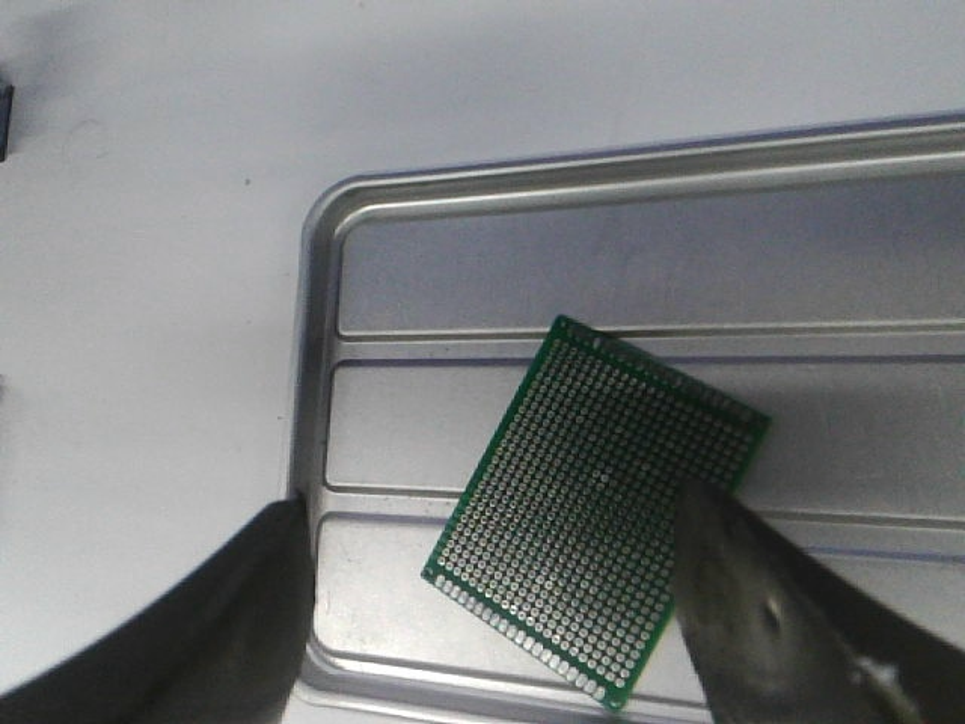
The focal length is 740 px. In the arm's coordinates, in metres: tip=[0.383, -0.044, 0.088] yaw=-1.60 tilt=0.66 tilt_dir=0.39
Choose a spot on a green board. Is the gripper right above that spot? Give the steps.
Green board: at (554, 546)
Going straight down, the gripper lands at: (590, 536)
Error right in the image ≈ -0.009 m
Error up in the image ≈ -0.002 m
Image right, in the arm's axes = (cos(yaw), sin(yaw)) = (cos(-1.60), sin(-1.60)) = (-0.029, -1.000)
Image up, in the arm's axes = (-sin(yaw), cos(yaw)) = (1.000, -0.029)
Move = error right × image right + error up × image up = -0.009 × (-0.029, -1.000) + (-0.002) × (1.000, -0.029) = (-0.002, 0.009) m
Goal = tip + move = (0.383, -0.044) + (-0.002, 0.009) = (0.381, -0.035) m
Length of the move = √((-0.002)² + 0.009²) = 0.009 m
Lined up (within 0.02 m)? 0.009 < 0.02, so yes
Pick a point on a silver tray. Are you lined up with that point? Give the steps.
Silver tray: at (789, 267)
Going straight down, the gripper lands at: (590, 536)
Error right in the image ≈ 0.054 m
Error up in the image ≈ 0.066 m
Image right, in the arm's axes = (cos(yaw), sin(yaw)) = (cos(-1.60), sin(-1.60)) = (-0.029, -1.000)
Image up, in the arm's axes = (-sin(yaw), cos(yaw)) = (1.000, -0.029)
Move = error right × image right + error up × image up = 0.054 × (-0.029, -1.000) + 0.066 × (1.000, -0.029) = (0.064, -0.056) m
Goal = tip + move = (0.383, -0.044) + (0.064, -0.056) = (0.447, -0.100) m
Length of the move = √(0.064² + (-0.056)²) = 0.085 m
Lined up (within 0.02 m)? 0.085 ≥ 0.02, so no
